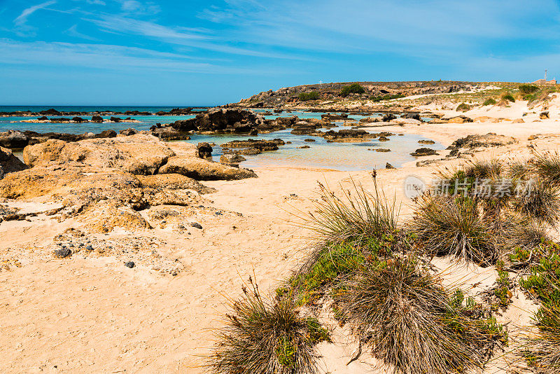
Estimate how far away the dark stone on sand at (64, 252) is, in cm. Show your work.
Edge pixels: (55, 255), (70, 249)
Physical size ≈ 25.3 cm
Size in the image = √((70 - 55)² + (255 - 249)²) = 16 px
Focal length ≈ 310 px
Distance from the camera = focal length · physical size / size in the image = 310 · 25.3 / 16 = 490.2 cm
